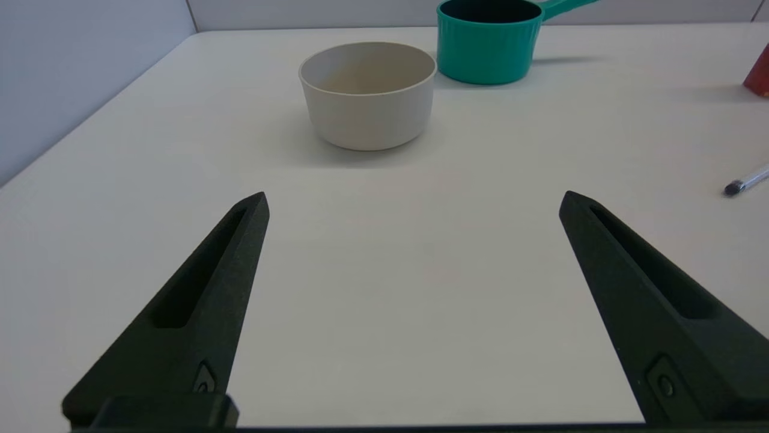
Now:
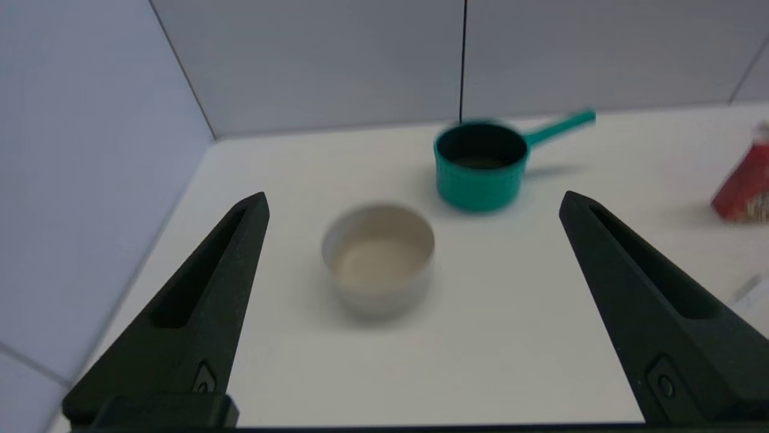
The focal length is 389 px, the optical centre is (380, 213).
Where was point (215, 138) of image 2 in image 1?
[197, 31]
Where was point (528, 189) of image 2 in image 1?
[538, 71]
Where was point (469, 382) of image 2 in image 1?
[467, 212]
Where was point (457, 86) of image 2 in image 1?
out of view
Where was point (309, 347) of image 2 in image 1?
[274, 178]
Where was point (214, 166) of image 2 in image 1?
[192, 48]
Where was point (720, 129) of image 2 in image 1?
[748, 38]
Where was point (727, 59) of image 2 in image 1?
out of view
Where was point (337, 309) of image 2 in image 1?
[313, 150]
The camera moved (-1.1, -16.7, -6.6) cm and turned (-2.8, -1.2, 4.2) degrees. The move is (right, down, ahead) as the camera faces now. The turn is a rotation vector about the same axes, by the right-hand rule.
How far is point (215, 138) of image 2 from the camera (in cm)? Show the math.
In image 1: (197, 31)
Lens distortion: small
With the camera's turn undone = (197, 31) rotated by (2.8, 1.2, -4.2) degrees = (189, 23)
Disparity in y = 23 - 138 = -115 px
Pixels from centre = 23 - 213 = -190 px
Depth = (focal length * move down - pixels from centre * move ahead) / disparity = (389 * (-16.7) - (-190) * (-6.6)) / (-115) = (-6496.3 - 1254) / (-115) = -7750.3 / (-115) = 67.4 cm
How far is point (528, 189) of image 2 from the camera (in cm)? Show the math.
In image 1: (538, 71)
Lens distortion: small
With the camera's turn undone = (538, 71) rotated by (2.8, 1.2, -4.2) degrees = (539, 36)
Disparity in y = 36 - 189 = -153 px
Pixels from centre = 36 - 213 = -177 px
Depth = (focal length * move down - pixels from centre * move ahead) / disparity = (389 * (-16.7) - (-177) * (-6.6)) / (-153) = (-6496.3 - 1168.2) / (-153) = -7664.5 / (-153) = 50.1 cm
